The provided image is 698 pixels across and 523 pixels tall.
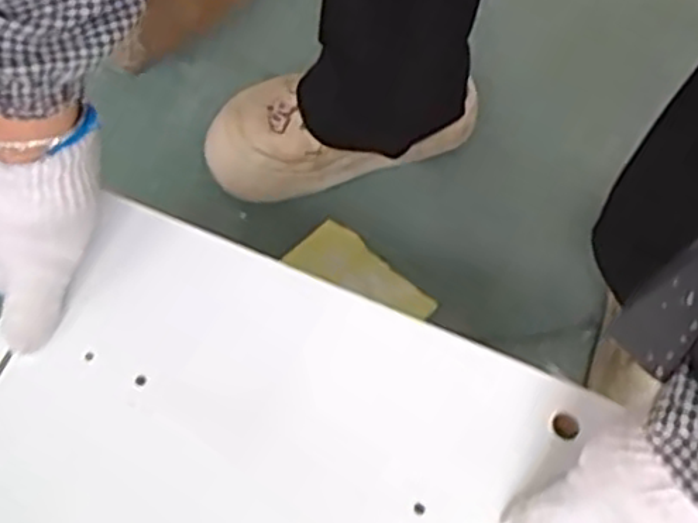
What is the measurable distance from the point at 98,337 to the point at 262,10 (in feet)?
1.845

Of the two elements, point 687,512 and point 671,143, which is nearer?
point 687,512

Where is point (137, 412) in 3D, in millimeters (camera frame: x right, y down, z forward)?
(-114, 81, 450)

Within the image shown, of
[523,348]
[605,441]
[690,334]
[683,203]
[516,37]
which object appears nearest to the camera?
[690,334]

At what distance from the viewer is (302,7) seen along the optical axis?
0.966 meters

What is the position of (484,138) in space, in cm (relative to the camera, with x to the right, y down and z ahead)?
(14.4, -13.2, 90.4)

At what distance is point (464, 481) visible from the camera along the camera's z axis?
1.466 ft

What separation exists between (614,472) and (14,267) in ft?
1.005

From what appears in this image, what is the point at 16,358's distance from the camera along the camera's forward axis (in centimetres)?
44.7

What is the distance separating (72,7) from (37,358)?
202mm

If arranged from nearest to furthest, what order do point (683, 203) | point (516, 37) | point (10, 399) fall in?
point (10, 399) → point (683, 203) → point (516, 37)

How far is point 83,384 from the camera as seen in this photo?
1.481 feet

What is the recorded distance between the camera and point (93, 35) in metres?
0.353

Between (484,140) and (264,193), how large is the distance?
27.1cm

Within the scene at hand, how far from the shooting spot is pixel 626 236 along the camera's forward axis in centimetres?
65.5

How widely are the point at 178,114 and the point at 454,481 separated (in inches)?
20.15

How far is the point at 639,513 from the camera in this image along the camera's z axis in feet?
1.249

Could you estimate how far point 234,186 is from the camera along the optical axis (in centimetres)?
74.5

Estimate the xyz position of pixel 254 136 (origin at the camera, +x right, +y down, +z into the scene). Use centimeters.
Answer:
(-8.4, -11.1, 73.3)

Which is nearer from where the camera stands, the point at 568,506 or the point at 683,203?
the point at 568,506

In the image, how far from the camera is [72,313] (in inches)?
18.20

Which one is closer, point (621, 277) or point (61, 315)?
point (61, 315)

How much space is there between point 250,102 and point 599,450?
18.40 inches
